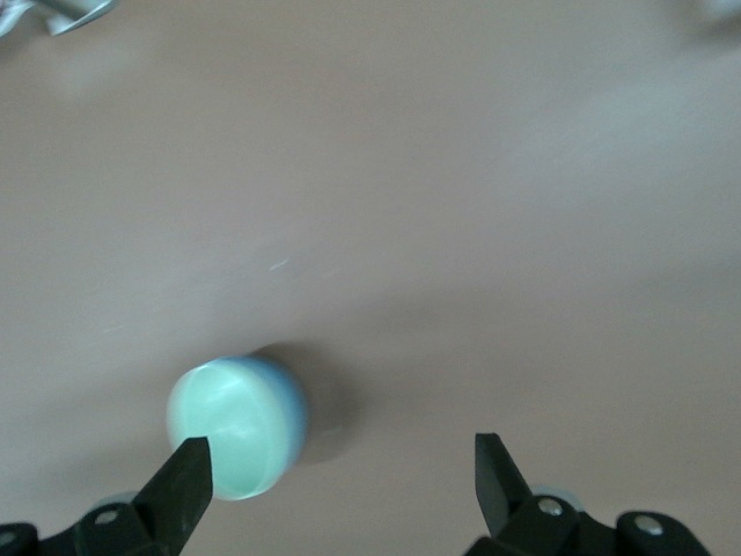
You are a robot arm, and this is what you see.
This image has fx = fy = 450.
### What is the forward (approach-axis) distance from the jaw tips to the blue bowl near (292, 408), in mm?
267 millimeters

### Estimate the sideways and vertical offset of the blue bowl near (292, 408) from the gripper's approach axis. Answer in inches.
2.6 inches left and 3.9 inches down

